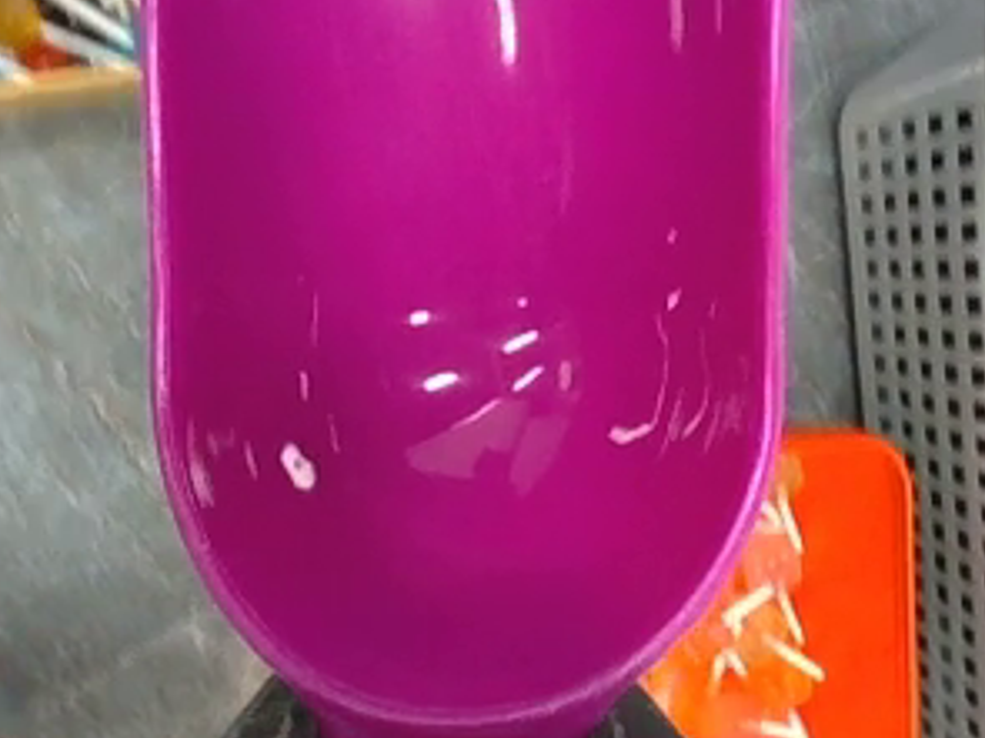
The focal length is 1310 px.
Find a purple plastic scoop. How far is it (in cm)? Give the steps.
Pixel: (469, 125)
Endpoints: (171, 492), (759, 492)
Size in the image = 759 - 171 = 588 px
Real size ≈ 5.5 cm
Distance = focal length * real size / size in the image = 1310 * 5.5 / 588 = 12.3 cm
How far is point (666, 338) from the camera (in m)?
0.130
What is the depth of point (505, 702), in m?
0.114
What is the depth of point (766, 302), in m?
0.124
